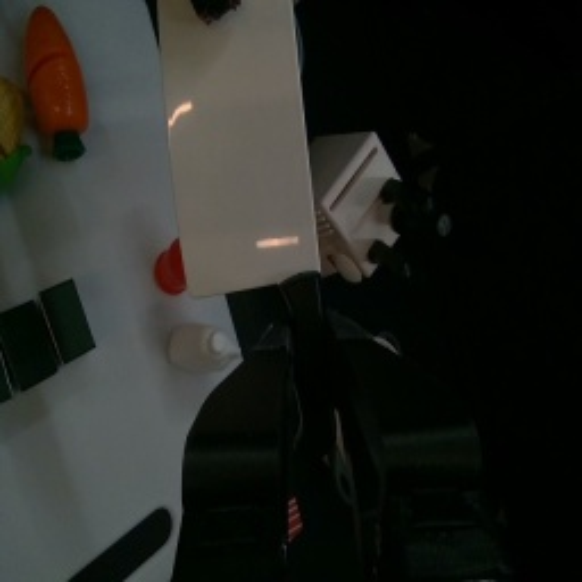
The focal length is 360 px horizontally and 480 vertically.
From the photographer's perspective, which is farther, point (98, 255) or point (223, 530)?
point (98, 255)

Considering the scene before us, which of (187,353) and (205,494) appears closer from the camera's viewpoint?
(205,494)

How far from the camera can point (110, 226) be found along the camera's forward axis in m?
0.293

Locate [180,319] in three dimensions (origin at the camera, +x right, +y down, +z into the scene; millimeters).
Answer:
(-99, 20, 316)

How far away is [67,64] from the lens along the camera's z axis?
0.864 feet

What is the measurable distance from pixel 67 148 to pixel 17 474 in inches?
6.79

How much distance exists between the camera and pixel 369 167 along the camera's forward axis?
0.978 ft

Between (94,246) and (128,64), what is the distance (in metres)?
0.136

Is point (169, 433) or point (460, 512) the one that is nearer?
point (460, 512)

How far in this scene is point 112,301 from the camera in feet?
0.932

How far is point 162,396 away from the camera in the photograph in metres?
0.295

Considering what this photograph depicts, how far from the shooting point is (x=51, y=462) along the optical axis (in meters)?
0.242

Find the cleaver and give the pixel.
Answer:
(230, 139)

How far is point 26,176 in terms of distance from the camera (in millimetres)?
261

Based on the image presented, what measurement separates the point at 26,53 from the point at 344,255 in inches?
10.65

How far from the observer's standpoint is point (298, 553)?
356 mm

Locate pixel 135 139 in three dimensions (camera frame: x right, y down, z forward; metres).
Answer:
(-0.141, -0.100, 0.318)

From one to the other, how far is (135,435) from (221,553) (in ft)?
0.793
